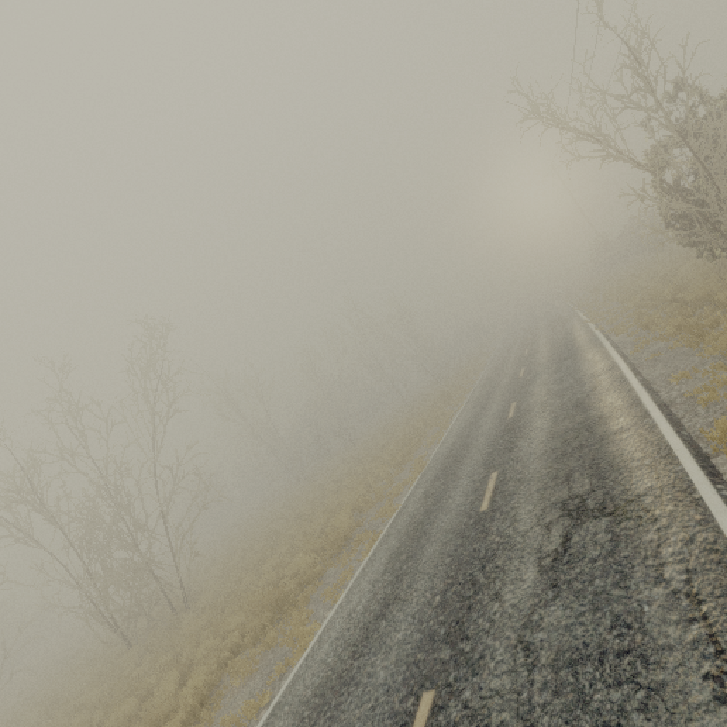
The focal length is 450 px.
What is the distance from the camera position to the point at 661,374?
10336mm

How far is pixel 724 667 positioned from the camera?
3.57 m

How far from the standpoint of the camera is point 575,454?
8.77 m

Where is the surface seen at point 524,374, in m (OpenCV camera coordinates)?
(7.15, 0.43, 19.57)

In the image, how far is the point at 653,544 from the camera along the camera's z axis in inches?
207

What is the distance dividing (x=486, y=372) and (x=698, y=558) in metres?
24.7

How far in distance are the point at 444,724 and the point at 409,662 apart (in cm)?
138

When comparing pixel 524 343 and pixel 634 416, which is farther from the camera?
pixel 524 343

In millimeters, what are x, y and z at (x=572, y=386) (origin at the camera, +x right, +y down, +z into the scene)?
(6278, 675, 13212)

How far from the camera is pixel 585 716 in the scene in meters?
3.93

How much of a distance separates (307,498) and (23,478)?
44.1 feet

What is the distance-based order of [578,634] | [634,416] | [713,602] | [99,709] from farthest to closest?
[99,709], [634,416], [578,634], [713,602]

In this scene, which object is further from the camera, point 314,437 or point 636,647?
point 314,437

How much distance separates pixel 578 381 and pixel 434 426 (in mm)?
10793

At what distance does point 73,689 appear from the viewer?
1919 cm

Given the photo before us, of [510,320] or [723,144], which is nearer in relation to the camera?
[723,144]

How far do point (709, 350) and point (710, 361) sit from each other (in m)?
0.42

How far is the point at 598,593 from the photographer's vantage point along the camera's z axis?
509 centimetres

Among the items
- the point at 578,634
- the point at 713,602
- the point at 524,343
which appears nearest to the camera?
the point at 713,602

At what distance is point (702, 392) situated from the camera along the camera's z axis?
8.27 m

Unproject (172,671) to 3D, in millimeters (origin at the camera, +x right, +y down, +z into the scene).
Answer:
(-4789, 7761, 12312)
